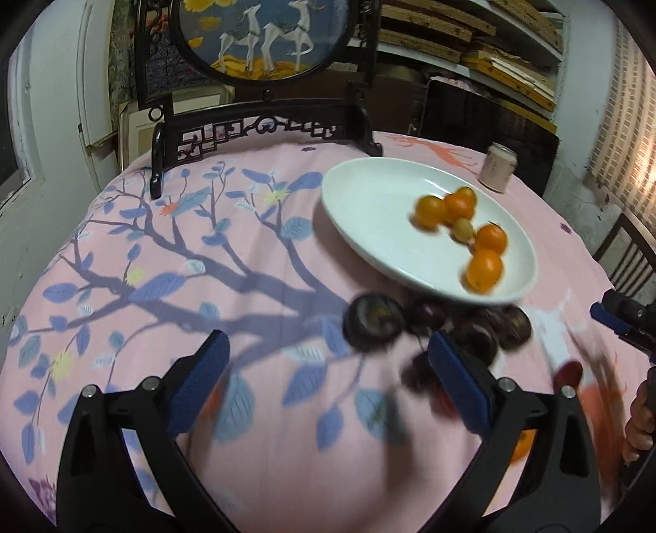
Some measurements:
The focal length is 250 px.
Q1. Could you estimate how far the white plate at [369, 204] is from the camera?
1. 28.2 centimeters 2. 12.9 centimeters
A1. 1. 28.2 centimeters

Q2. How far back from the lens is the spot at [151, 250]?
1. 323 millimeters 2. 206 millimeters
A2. 2. 206 millimeters

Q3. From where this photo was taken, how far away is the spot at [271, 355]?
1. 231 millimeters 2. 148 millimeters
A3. 2. 148 millimeters

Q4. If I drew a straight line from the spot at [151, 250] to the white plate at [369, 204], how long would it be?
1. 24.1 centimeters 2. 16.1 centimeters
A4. 1. 24.1 centimeters

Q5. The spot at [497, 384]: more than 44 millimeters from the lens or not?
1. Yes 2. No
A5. 1. Yes

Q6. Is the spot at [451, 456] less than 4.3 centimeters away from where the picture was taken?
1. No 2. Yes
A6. 1. No

